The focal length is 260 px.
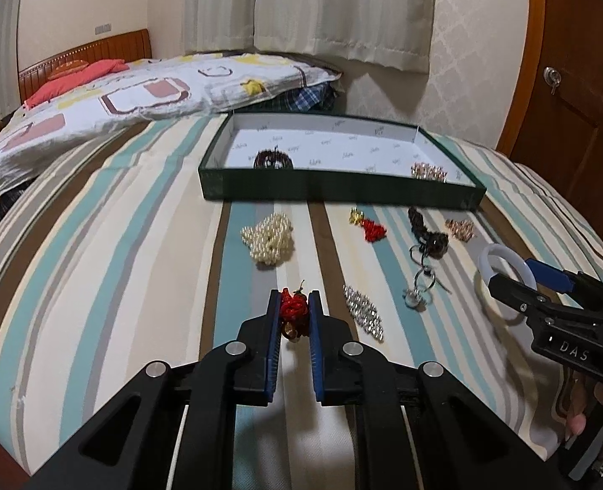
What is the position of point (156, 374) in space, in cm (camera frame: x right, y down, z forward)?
(-4.3, 3.9, 6.2)

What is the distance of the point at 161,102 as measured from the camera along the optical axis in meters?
0.530

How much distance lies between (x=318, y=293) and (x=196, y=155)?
276mm

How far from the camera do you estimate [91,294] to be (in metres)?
0.148

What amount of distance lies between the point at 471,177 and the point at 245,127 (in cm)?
34.8

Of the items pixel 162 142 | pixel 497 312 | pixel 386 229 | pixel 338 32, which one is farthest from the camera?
pixel 338 32

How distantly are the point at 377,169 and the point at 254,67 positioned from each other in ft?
2.510

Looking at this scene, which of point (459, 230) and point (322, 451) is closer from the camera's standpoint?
point (322, 451)

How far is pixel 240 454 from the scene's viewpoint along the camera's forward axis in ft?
0.316

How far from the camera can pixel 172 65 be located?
0.921 m

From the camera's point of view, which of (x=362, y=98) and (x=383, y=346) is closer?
(x=383, y=346)

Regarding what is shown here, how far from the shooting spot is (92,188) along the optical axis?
0.246 m

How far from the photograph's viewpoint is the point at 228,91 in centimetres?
65.5

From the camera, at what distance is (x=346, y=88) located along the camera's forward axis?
97.1 centimetres

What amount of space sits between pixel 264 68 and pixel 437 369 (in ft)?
3.275

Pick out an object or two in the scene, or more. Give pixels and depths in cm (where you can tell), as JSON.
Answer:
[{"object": "rhinestone brooch", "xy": [363, 314], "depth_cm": 16.2}, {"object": "silver ring", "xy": [417, 297]}, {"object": "red knotted cord charm", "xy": [293, 309]}]

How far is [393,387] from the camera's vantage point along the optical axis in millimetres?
61

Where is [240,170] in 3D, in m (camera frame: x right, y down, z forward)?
(-0.055, -0.066, 0.220)
